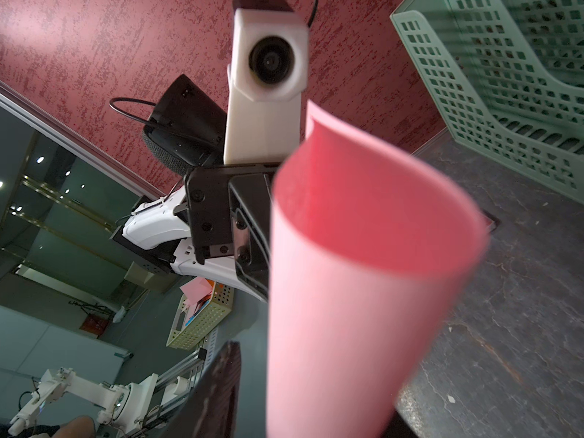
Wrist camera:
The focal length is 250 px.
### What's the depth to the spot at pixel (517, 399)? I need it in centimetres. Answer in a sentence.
The spot at pixel (517, 399) lies at roughly 28.4 centimetres from the camera.

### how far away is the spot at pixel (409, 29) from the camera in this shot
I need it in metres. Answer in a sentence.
From where the picture was taken, the spot at pixel (409, 29) is about 0.383 metres away.

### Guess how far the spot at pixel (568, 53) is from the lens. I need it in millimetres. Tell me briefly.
The spot at pixel (568, 53) sits 397 millimetres from the camera.

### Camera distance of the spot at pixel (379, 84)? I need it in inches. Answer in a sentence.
The estimated depth of the spot at pixel (379, 84) from the camera is 22.6 inches.

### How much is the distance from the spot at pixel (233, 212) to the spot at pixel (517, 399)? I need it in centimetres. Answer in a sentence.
The distance of the spot at pixel (233, 212) from the spot at pixel (517, 399) is about 36.7 centimetres.

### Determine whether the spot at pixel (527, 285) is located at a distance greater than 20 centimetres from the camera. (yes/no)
yes

